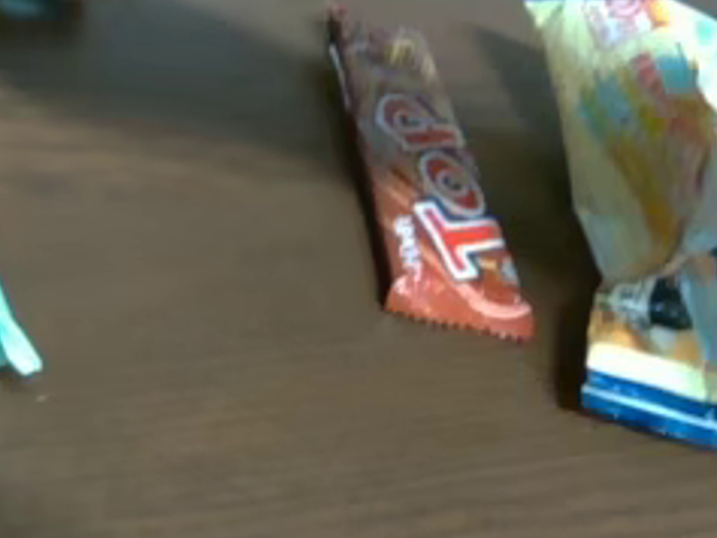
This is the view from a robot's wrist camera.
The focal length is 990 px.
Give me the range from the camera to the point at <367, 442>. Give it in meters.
About 0.302 meters

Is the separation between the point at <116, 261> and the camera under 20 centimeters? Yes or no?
No

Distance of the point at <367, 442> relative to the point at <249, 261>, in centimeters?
About 7.6 centimeters

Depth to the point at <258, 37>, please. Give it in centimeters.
About 44.1 centimeters

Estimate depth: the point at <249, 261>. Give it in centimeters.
About 33.8 centimeters

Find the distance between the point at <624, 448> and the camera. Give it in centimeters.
About 34.1 centimeters

